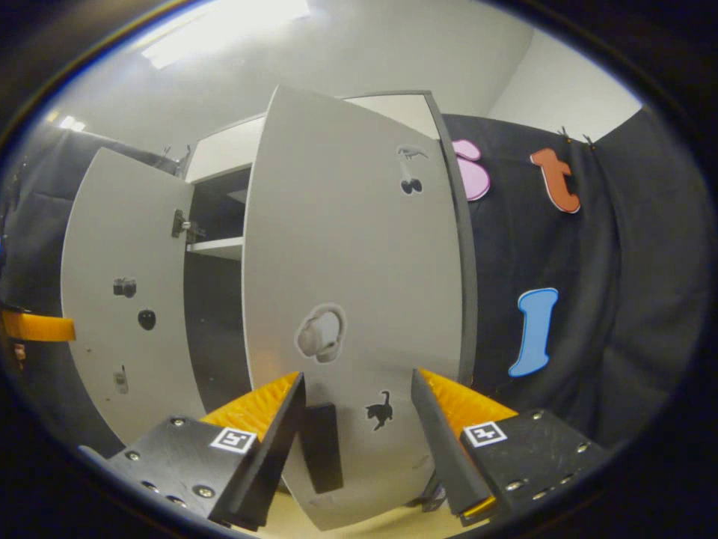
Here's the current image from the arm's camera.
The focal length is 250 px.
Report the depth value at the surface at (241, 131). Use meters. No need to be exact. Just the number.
0.39
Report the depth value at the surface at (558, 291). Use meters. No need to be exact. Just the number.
0.53
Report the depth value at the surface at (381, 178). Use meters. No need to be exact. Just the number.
0.22
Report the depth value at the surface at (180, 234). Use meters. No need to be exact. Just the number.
0.38
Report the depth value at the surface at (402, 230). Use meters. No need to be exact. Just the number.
0.23
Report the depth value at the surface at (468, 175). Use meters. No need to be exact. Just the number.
0.59
